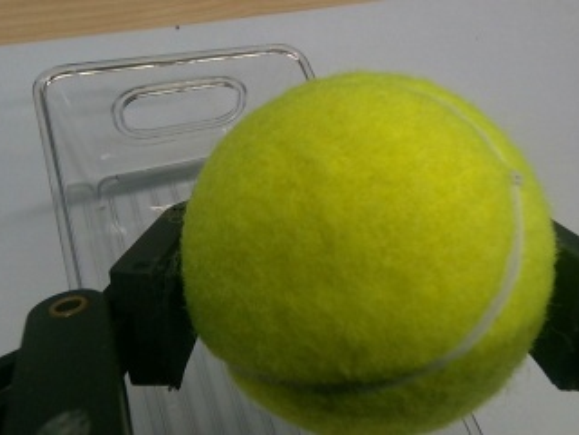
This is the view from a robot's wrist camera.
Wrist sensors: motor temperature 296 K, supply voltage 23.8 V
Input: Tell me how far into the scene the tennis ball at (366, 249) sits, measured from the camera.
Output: 57mm from the camera.
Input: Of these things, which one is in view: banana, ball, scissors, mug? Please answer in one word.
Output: Ball
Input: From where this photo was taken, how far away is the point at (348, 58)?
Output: Approximately 278mm.
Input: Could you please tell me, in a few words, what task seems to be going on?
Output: Gripping a tennis ball
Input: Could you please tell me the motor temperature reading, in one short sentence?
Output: The motor temperature reading is 296 K.
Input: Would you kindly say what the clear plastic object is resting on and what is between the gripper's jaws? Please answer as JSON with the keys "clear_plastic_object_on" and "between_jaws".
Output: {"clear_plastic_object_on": "pale surface", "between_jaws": "tennis ball"}
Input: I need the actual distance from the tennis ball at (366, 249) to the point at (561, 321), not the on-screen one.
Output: Around 51mm.
